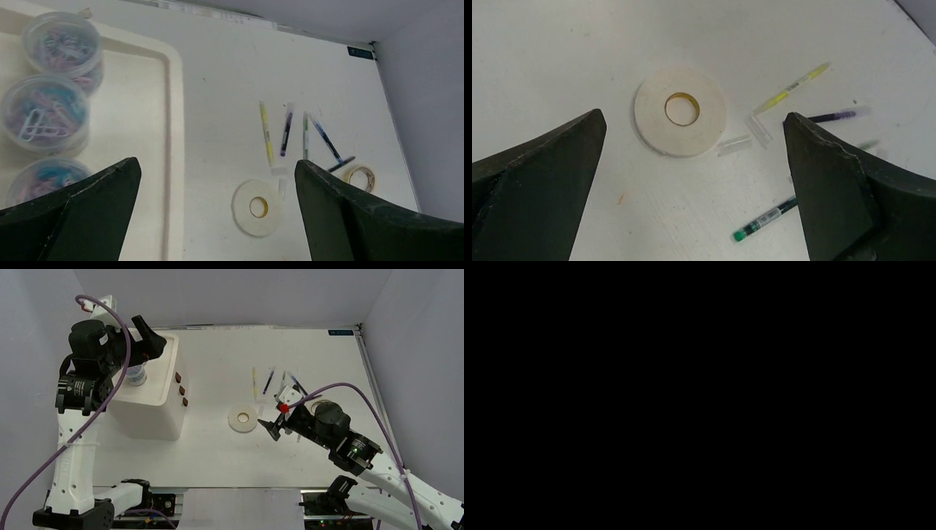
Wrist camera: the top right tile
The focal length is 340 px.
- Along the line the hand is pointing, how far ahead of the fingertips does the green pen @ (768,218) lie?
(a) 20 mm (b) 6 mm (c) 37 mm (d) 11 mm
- (c) 37 mm
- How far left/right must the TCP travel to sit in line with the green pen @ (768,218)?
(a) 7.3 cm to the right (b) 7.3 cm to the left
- (a) 7.3 cm to the right
